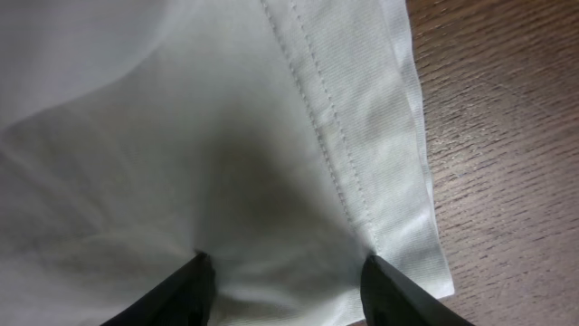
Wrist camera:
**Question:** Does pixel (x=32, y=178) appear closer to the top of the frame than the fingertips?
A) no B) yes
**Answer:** B

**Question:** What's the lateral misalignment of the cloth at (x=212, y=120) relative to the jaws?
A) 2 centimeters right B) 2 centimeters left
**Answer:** B

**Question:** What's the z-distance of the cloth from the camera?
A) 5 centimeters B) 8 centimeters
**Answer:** B

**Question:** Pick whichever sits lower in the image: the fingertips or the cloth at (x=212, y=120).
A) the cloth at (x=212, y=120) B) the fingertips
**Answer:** B

